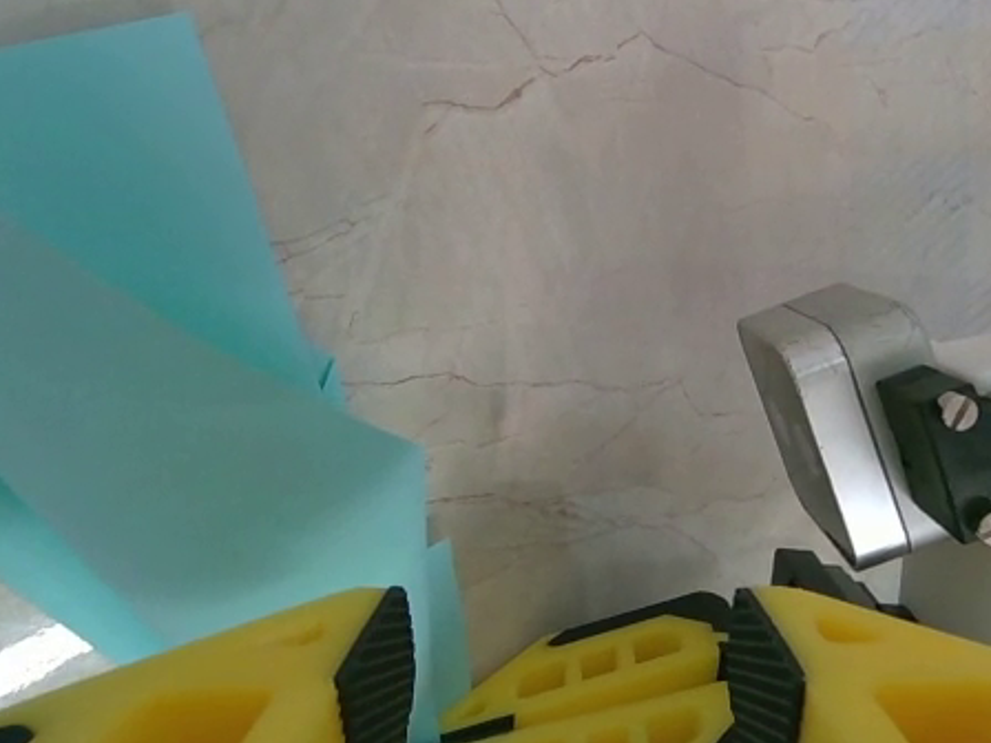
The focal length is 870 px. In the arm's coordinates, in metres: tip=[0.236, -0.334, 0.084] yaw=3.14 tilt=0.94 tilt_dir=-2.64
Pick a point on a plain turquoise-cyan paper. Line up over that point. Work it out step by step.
Plain turquoise-cyan paper: pixel (100, 412)
Where the gripper would land: (269, 527)
Offset right in the image: about -0.022 m
Offset up in the image: about 0.020 m
Image right, in the arm's axes = (cos(yaw), sin(yaw)) = (cos(3.14), sin(3.14)) = (-1.000, 0.002)
Image up, in the arm's axes = (-sin(yaw), cos(yaw)) = (-0.002, -1.000)
Move = offset right * image right + offset up * image up = -0.022 * (-1.000, 0.002) + 0.020 * (-0.002, -1.000) = (0.022, -0.020) m
New position = tip + move = (0.236, -0.334) + (0.022, -0.020) = (0.258, -0.354) m
Distance to move = sqrt(0.022^2 + (-0.020)^2) = 0.030 m
Already lined up (within 0.02 m)? 0.030 >= 0.02, so no
